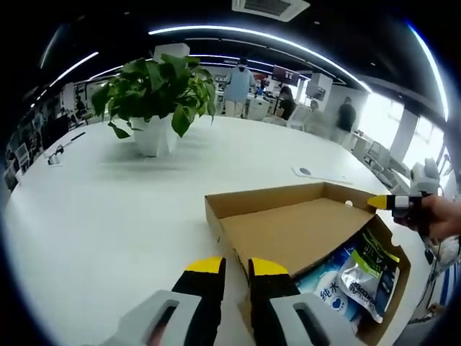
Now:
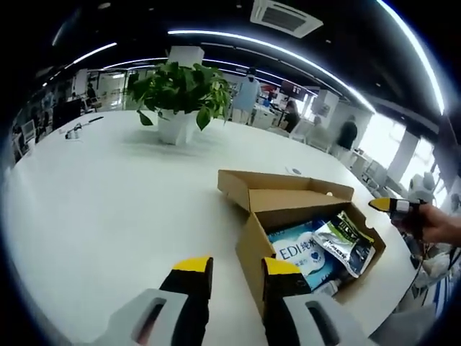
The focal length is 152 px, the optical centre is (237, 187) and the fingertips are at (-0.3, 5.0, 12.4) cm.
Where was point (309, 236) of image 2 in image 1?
[331, 279]
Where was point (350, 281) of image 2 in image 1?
[373, 324]
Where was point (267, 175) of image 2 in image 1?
[270, 191]
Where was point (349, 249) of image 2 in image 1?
[376, 284]
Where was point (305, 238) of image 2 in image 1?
[325, 284]
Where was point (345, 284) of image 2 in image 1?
[366, 324]
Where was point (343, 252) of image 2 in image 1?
[369, 291]
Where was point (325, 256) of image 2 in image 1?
[349, 301]
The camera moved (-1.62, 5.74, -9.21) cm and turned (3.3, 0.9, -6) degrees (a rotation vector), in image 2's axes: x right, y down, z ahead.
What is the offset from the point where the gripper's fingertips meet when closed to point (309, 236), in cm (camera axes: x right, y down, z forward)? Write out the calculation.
Same point in image 1: (331, 279)
Lens distortion: too large to triangulate
Depth ≈ 23.5 cm
Right of the camera ≈ 12.6 cm
Down from the camera ≈ 8.6 cm
From the fingertips = (right, down, depth) − fingertips = (12.6, 8.6, 23.5) − (-0.3, 5.0, 12.4) = (12.9, 3.6, 11.1) cm
Would the fingertips close on that exact spot? no
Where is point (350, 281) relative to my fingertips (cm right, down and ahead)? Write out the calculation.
Same point in image 1: (373, 324)
Lens distortion: too large to triangulate
Depth ≈ 17.2 cm
Right of the camera ≈ 19.8 cm
Down from the camera ≈ 16.4 cm
From the fingertips = (right, down, depth) − fingertips = (19.8, 16.4, 17.2) − (-0.3, 5.0, 12.4) = (20.1, 11.4, 4.8) cm
Would the fingertips close on that exact spot? no
